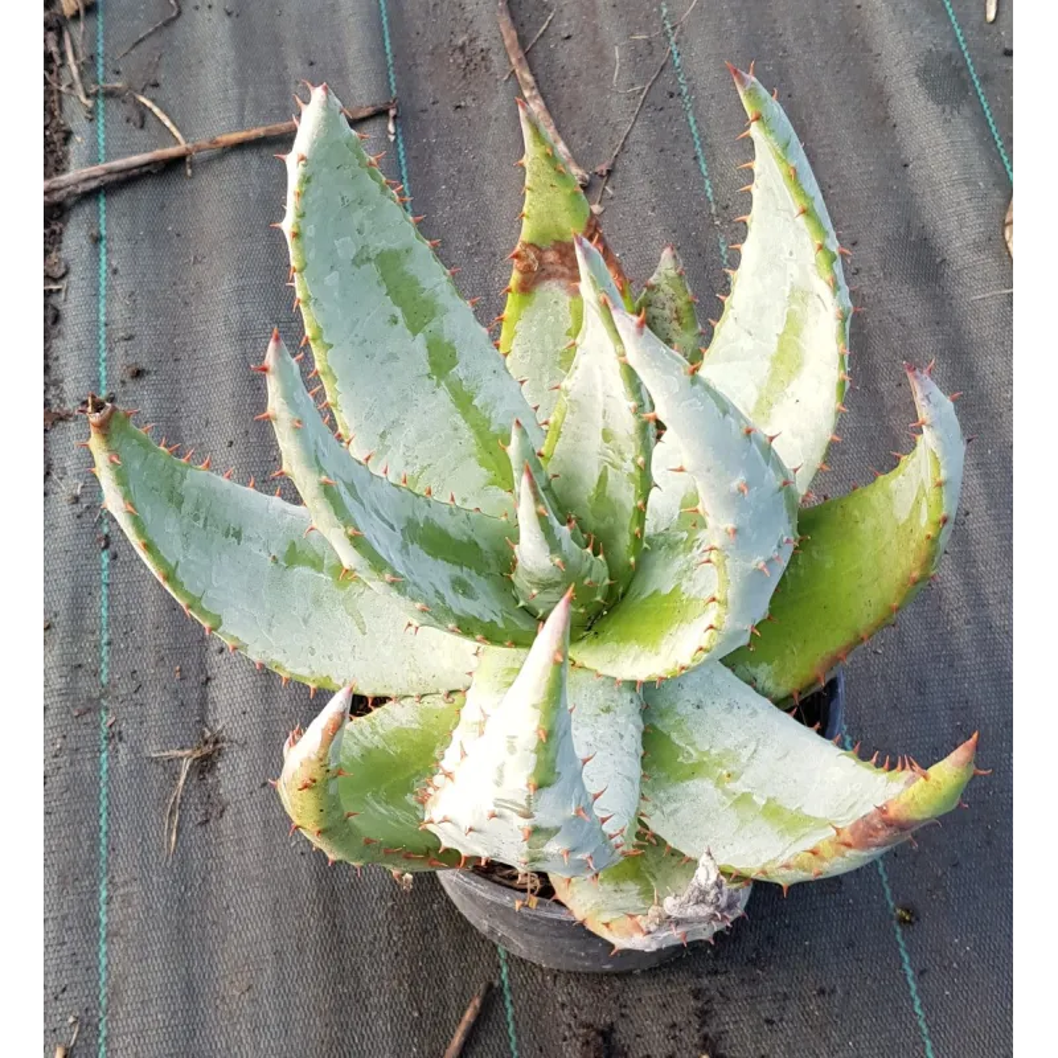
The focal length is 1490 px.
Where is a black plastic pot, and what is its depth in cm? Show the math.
Pixel: (557, 921)
Opposite edges: (501, 944), (843, 714)
Size in pixels = sqrt((843 - 501)^2 + (944 - 714)^2) = 412 px
Real size ≈ 18.7 cm
Depth = focal length * real size / size in pixels = 1490 * 18.7 / 412 = 67.6 cm
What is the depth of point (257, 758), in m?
0.808
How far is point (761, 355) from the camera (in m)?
0.571
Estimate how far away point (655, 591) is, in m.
0.552
